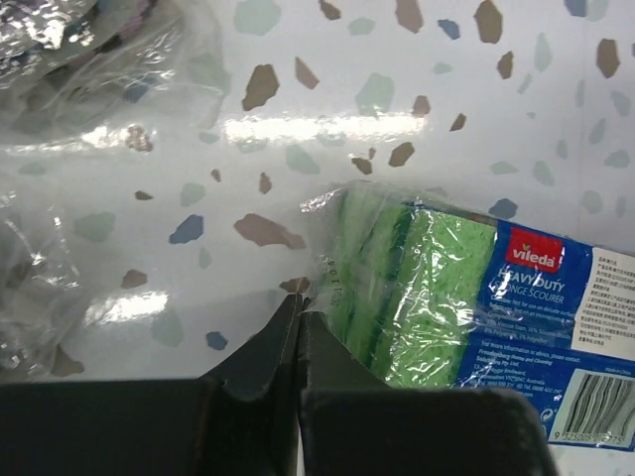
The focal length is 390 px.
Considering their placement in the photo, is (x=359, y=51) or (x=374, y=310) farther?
(x=359, y=51)

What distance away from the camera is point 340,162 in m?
0.168

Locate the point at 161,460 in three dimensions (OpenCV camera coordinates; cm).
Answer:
(-1.3, 1.7, 3.0)

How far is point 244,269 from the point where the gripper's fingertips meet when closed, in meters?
0.033

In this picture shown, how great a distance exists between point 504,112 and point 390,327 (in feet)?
0.425

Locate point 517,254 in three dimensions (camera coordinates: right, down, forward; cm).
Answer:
(6.0, 0.4, 11.9)

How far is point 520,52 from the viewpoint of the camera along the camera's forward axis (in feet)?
0.596

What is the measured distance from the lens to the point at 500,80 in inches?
7.14

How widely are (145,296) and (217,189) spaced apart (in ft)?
0.171

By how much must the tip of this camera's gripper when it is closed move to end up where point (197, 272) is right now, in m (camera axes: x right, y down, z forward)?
(-0.044, -0.012, 0.012)

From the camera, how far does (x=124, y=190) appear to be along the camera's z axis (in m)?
0.149

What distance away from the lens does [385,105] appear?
0.169m

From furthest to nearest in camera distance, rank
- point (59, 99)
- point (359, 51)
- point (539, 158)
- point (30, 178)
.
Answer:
point (539, 158), point (359, 51), point (30, 178), point (59, 99)

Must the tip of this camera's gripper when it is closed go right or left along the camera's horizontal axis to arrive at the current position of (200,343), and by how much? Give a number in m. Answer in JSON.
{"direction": "left", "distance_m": 0.044}

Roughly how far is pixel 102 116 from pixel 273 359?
0.117m

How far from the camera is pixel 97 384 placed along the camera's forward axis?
3.4cm

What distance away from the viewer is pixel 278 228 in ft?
0.544

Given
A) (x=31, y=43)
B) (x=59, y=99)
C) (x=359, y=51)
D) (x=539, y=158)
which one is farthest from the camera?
(x=539, y=158)

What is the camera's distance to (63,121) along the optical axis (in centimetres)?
14.1

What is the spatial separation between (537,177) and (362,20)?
114mm

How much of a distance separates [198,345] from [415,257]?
102mm

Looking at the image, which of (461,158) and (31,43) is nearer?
(31,43)

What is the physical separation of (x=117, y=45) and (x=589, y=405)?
19.7cm

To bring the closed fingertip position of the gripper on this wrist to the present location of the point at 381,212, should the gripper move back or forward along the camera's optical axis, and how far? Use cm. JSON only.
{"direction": "back", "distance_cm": 1.8}

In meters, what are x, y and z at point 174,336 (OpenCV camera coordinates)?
(-0.063, 0.040, 0.161)

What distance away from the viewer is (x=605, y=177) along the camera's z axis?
0.204 metres

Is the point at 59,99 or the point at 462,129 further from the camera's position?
the point at 462,129
